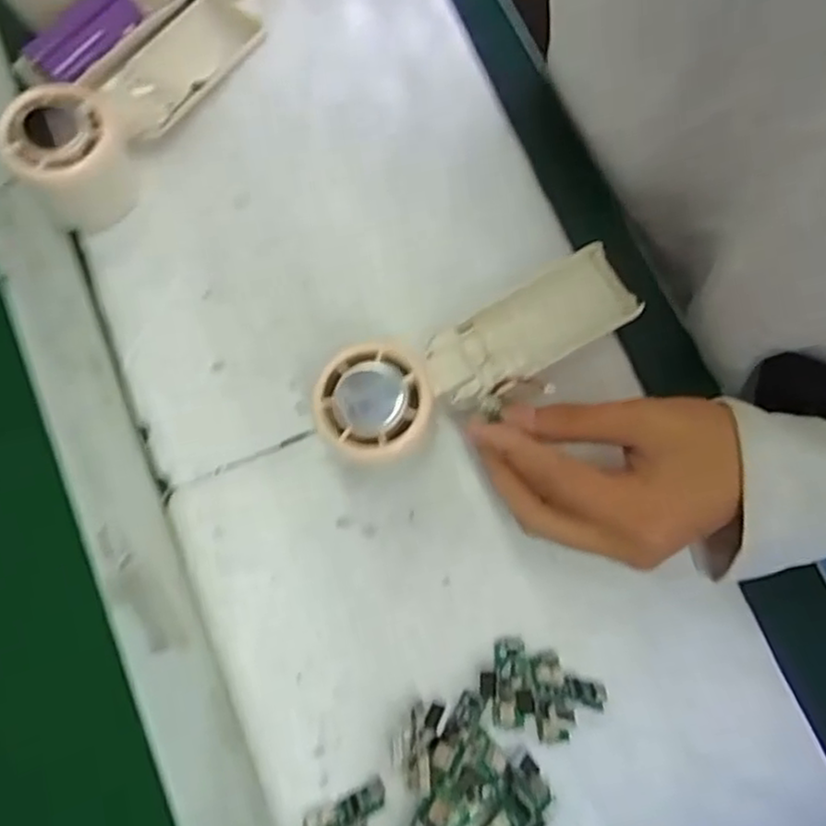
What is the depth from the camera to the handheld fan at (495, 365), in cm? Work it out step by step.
Edge pixels: (319, 430), (625, 286)
Real size across the line of sight: about 16.4 cm
Size in pixels = sqrt((625 - 319)^2 + (430 - 286)^2) = 338 px
Focal length: about 710 px
Distance from the camera = focal length * real size / size in pixels = 710 * 16.4 / 338 = 34.4 cm
